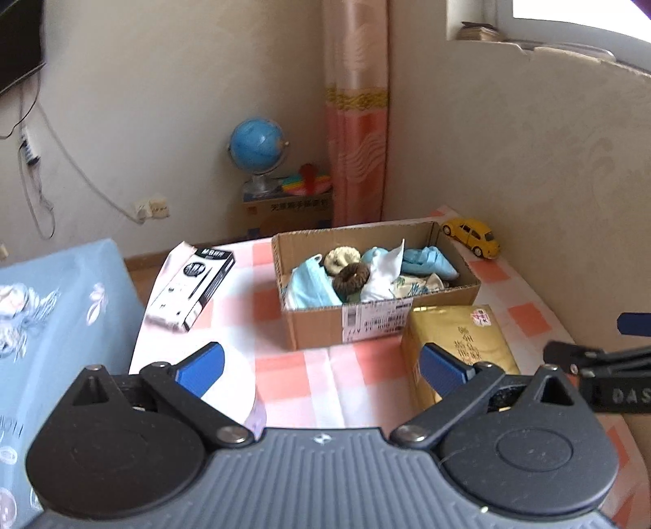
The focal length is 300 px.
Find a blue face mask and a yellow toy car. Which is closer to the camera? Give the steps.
Blue face mask: at (310, 289), depth ≈ 33.2 cm
Yellow toy car: at (471, 232), depth ≈ 46.4 cm
Compare the depths: 33.2 < 46.4
Answer: blue face mask
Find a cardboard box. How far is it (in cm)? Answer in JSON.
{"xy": [330, 326], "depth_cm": 30.8}
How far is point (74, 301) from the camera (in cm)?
53.8
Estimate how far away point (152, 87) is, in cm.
87.3
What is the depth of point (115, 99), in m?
0.848
